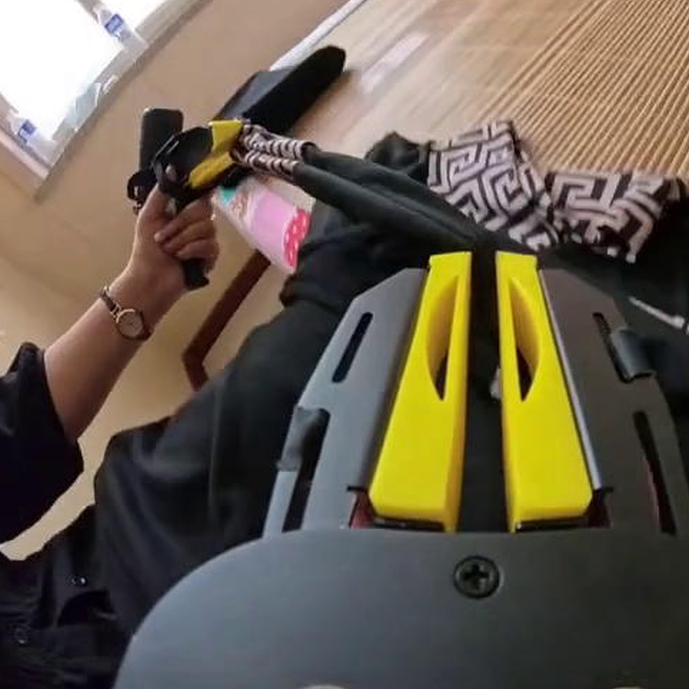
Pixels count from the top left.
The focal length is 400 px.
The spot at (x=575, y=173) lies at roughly 27.3 centimeters from the camera.
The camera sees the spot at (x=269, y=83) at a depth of 76.6 centimeters.
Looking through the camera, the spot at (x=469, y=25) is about 52.3 centimeters away.
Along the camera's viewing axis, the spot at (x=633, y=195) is 21.1 centimeters out.
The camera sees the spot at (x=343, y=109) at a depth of 64.1 centimeters.
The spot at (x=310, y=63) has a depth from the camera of 67.5 centimeters.
